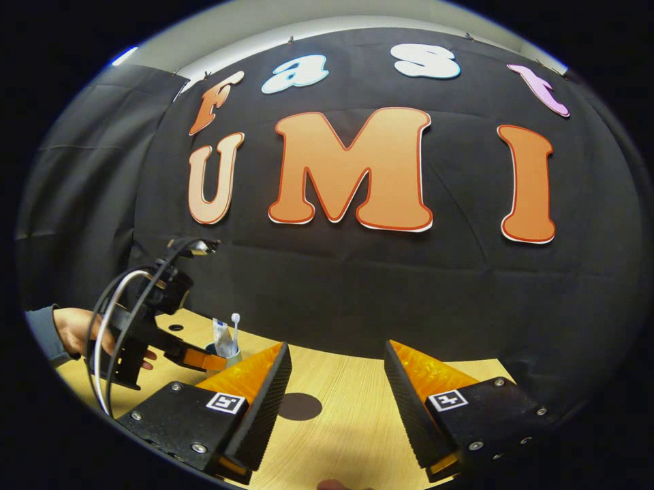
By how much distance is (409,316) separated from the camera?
0.437 metres

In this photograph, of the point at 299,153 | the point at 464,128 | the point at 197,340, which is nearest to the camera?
the point at 464,128

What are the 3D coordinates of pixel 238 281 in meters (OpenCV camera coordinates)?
(-0.262, 0.120, 0.595)

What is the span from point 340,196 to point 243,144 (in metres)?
0.349

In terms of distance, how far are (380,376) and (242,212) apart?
0.596 metres

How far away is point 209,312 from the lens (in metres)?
0.671

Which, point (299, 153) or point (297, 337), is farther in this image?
point (297, 337)

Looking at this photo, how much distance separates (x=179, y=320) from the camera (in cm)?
60.8

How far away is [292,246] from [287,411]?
42.2 cm

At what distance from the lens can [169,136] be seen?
25.19 inches

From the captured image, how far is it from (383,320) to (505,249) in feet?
1.087

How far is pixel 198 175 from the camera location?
0.614 metres

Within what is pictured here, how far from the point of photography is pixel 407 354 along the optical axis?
0.113 metres

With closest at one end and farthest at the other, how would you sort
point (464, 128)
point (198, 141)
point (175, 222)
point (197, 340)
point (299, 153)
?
1. point (464, 128)
2. point (299, 153)
3. point (197, 340)
4. point (198, 141)
5. point (175, 222)

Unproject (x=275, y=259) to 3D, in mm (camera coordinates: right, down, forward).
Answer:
(-129, 41, 536)

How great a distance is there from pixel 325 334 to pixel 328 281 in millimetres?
170

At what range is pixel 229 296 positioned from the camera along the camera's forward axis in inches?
24.34

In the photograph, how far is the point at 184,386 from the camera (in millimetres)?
61

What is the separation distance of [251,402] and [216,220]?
0.629 metres

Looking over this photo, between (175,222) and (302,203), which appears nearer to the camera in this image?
(302,203)

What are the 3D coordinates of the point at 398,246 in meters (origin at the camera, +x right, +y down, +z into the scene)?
(0.145, 0.003, 0.423)

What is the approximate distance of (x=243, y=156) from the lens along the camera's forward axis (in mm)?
530

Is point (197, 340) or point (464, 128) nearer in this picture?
point (464, 128)
